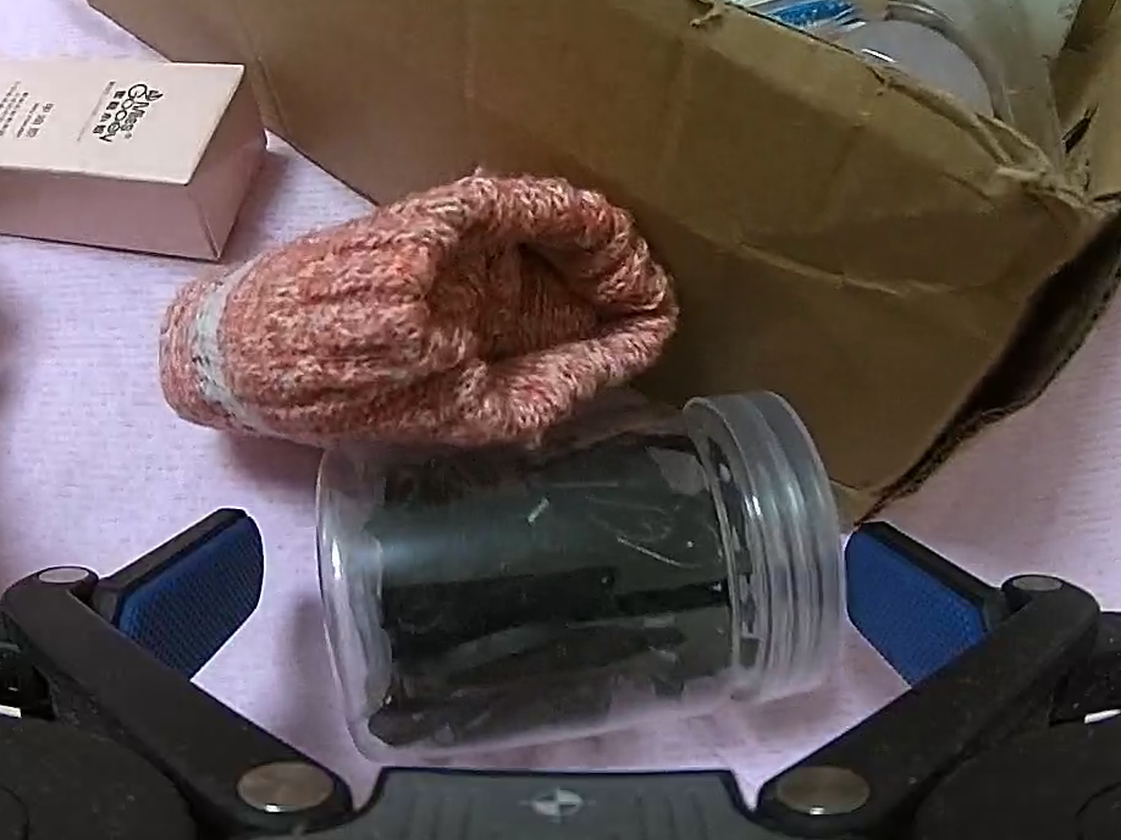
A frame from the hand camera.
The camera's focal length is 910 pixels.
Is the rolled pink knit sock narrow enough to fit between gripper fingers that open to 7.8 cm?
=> Yes.
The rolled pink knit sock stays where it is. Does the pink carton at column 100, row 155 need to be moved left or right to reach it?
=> Right.
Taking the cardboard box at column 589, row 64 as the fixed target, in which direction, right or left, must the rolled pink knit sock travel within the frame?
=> Right.
